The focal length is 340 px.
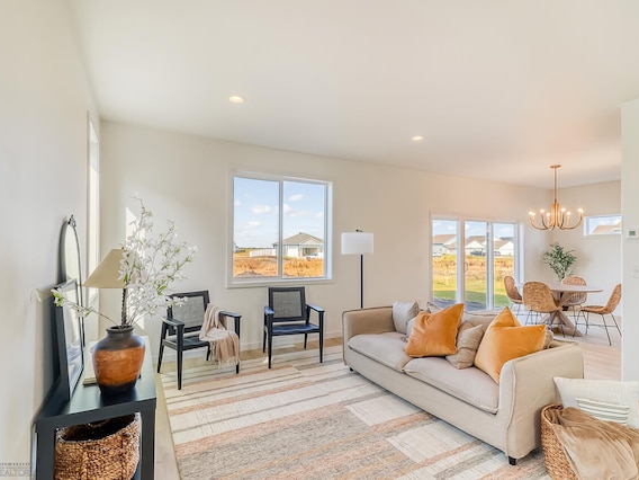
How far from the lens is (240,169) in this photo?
4.59m

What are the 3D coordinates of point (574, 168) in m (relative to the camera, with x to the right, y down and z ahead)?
(4.32, -1.21, 5.72)

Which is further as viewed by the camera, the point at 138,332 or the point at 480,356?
the point at 138,332

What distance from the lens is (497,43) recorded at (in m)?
2.28

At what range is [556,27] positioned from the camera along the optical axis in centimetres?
210

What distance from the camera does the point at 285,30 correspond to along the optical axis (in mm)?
2231

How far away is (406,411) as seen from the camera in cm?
280

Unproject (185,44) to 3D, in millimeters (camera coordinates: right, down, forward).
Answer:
(-921, -1341, 2391)

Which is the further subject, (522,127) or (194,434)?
(522,127)

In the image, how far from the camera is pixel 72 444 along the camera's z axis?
146 centimetres

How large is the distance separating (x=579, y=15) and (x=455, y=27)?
70cm

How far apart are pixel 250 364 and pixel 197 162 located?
2513mm

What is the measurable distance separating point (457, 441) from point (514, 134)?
345 centimetres

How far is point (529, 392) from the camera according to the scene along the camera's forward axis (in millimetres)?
2108

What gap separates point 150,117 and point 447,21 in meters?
3.09

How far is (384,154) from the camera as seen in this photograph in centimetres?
510

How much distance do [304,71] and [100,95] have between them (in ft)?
6.35

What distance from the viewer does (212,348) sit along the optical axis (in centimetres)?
354

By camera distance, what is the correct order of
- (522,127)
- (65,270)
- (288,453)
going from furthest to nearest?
(522,127), (288,453), (65,270)

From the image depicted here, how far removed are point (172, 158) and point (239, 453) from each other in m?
3.29

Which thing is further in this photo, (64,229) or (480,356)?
(480,356)

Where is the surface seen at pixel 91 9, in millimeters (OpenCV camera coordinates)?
(-1338, -1354, 2062)

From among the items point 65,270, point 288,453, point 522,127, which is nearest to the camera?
point 65,270
